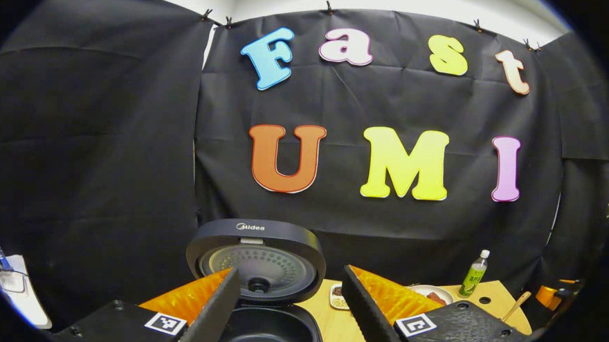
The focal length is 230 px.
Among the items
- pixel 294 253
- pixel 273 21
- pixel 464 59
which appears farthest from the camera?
pixel 273 21

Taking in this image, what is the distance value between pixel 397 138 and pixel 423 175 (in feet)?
0.601

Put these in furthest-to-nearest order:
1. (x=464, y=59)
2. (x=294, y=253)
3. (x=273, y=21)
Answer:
(x=273, y=21) → (x=464, y=59) → (x=294, y=253)

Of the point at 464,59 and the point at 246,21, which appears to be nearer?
the point at 464,59

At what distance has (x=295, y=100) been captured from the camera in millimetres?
823

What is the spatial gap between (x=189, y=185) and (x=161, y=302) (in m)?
0.870

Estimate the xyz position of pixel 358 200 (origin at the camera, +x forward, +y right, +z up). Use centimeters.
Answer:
(78.4, 19.9, -12.0)

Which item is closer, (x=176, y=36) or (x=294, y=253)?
(x=294, y=253)

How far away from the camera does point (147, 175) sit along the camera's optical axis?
0.675 meters

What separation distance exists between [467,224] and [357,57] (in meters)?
0.874

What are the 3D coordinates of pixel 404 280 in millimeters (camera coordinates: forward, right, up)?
(740, 416, -511)

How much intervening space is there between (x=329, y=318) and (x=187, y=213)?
0.712 m

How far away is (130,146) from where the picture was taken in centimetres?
61.2

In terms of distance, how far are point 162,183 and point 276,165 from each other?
462mm

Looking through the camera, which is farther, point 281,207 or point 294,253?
point 281,207

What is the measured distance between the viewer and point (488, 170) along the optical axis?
0.660 m

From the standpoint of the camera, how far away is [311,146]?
812 millimetres

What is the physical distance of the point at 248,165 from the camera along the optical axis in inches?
33.95

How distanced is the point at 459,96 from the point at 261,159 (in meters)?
0.857

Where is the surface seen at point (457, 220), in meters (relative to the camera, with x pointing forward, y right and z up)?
(0.695, 0.602, -0.216)

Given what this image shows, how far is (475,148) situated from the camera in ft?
2.257

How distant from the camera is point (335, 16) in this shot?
2.488ft

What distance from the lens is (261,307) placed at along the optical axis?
33.7cm
